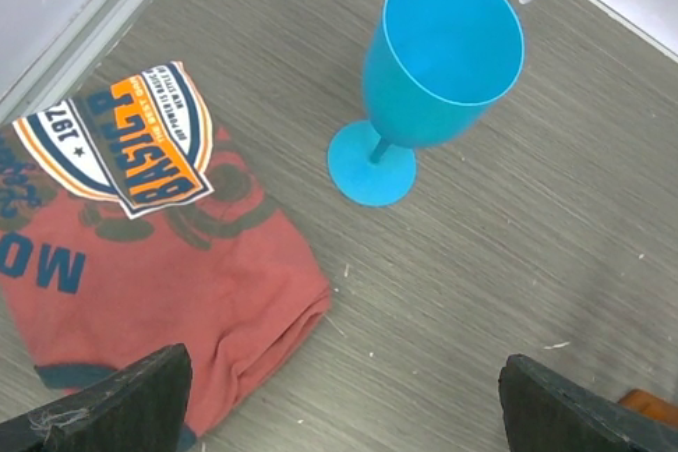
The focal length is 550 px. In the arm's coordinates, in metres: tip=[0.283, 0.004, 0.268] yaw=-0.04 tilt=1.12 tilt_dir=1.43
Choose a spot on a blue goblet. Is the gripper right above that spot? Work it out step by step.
Blue goblet: pixel (445, 53)
Where the gripper would land: (267, 401)
Error right in the image: about 0.093 m
Error up in the image: about 0.218 m
Image right, in the arm's axes = (cos(yaw), sin(yaw)) = (cos(-0.04), sin(-0.04)) = (0.999, -0.040)
Image up, in the arm's axes = (-sin(yaw), cos(yaw)) = (0.040, 0.999)
Move = error right * image right + error up * image up = 0.093 * (0.999, -0.040) + 0.218 * (0.040, 0.999) = (0.102, 0.214) m
New position = tip + move = (0.283, 0.004) + (0.102, 0.214) = (0.385, 0.218) m
Distance to move = sqrt(0.102^2 + 0.214^2) = 0.237 m
Lined up (within 0.02 m)? 0.237 >= 0.02, so no
